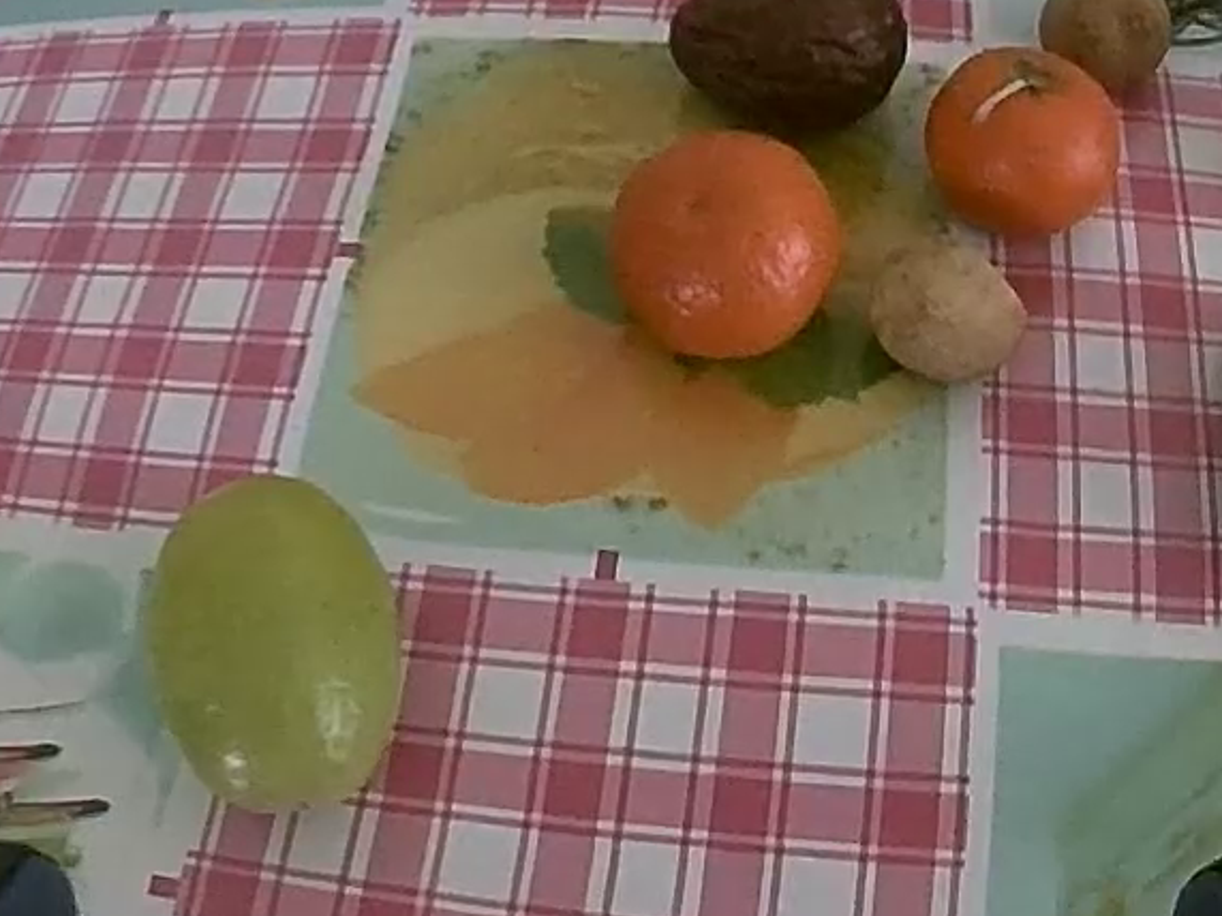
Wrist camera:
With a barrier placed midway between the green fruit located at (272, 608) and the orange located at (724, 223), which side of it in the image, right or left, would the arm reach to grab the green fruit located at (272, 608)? Left.
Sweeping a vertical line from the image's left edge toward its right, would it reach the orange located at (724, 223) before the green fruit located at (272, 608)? No.
